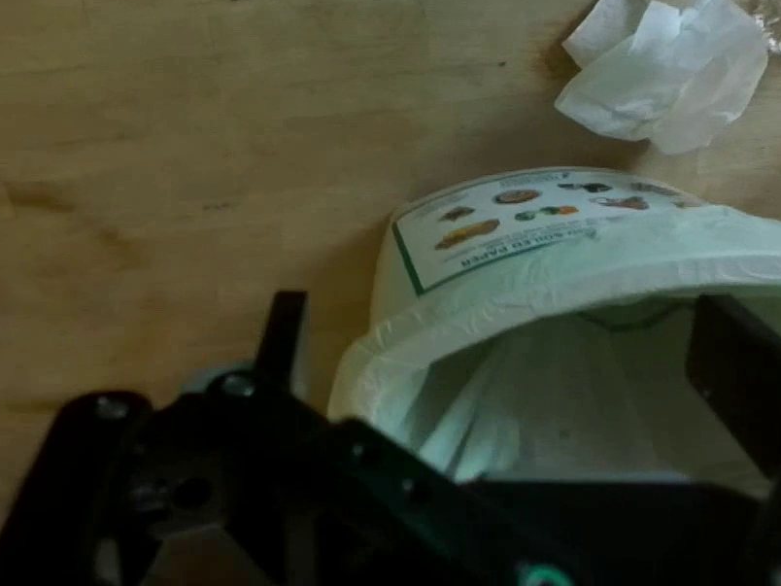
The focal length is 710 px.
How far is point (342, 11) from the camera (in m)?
0.430
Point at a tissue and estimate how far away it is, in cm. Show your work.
Pixel: (665, 45)
Edge pixels: (597, 3), (735, 118)
Span in the image = sqrt((735 - 597)^2 + (118 - 3)^2) = 180 px
True span: about 11.2 cm
Distance from the camera = focal length * true span / span in the image = 710 * 11.2 / 180 = 44.2 cm
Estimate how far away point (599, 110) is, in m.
0.454
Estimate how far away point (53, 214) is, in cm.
46.8
